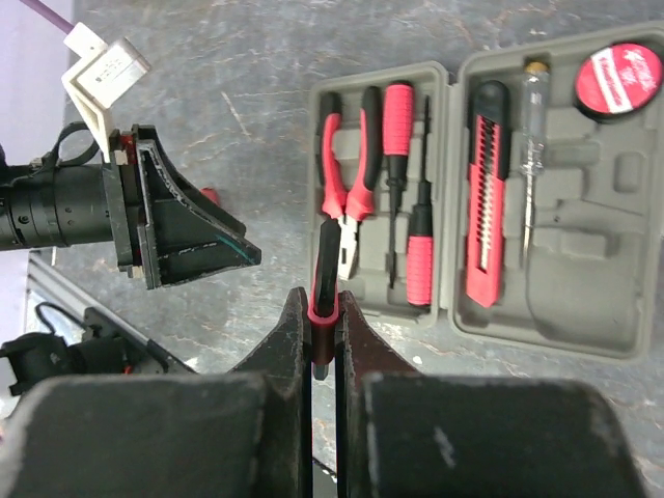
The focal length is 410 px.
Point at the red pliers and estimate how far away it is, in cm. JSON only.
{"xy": [349, 208], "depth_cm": 34.1}
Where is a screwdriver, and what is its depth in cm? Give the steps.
Pixel: (397, 114)
Edges: (391, 287), (399, 81)
Span in the image = sqrt((399 - 391)**2 + (287 - 81)**2) = 206 px
Physical span ~ 16.3 cm
Depth = focal length * physical span / span in the image = 410 * 16.3 / 206 = 32.4 cm
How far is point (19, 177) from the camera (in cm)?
25.7
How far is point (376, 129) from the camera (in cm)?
32.5
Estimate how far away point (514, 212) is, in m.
0.282
